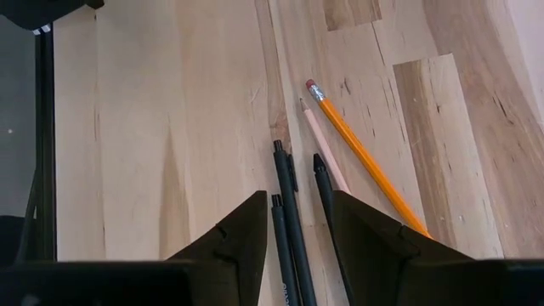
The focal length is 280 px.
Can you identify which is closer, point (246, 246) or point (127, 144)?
point (246, 246)

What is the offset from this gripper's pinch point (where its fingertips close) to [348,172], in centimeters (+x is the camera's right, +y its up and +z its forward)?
(4.5, 0.4, 10.3)

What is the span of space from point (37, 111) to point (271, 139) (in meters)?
0.245

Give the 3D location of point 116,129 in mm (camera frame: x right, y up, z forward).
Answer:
(-149, 23, 257)

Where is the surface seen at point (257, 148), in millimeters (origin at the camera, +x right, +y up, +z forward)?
(-16, 5, 229)

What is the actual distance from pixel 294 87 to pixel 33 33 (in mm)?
290

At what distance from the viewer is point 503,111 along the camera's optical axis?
0.198 m

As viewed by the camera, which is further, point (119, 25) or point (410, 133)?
point (119, 25)

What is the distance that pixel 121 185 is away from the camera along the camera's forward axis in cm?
24.8

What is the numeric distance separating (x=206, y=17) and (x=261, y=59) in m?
0.071

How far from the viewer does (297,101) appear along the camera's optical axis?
0.227m

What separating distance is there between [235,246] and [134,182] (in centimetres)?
21.8

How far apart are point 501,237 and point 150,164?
10.90 inches

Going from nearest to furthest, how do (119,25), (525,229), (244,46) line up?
(525,229)
(244,46)
(119,25)

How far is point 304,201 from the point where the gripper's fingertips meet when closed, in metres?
0.109

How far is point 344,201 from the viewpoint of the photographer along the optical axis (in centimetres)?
9.4

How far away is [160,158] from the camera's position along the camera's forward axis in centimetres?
24.4

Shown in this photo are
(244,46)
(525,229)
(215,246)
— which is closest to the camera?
(215,246)

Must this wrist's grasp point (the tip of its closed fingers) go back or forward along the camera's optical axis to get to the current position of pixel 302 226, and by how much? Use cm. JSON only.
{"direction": "forward", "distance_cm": 10.4}

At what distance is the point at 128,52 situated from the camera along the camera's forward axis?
26.5 cm

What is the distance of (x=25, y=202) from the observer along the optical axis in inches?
10.49

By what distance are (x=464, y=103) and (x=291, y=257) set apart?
0.172 metres

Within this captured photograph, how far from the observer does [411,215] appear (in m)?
0.197

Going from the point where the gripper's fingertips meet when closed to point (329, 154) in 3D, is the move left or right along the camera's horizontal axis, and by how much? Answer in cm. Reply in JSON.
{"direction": "right", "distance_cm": 3.0}

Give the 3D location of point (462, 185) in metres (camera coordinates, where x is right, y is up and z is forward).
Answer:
(0.133, -0.023, 0.197)

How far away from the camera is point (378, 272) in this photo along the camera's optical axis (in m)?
0.068

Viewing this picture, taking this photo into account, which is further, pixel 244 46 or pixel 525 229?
pixel 244 46
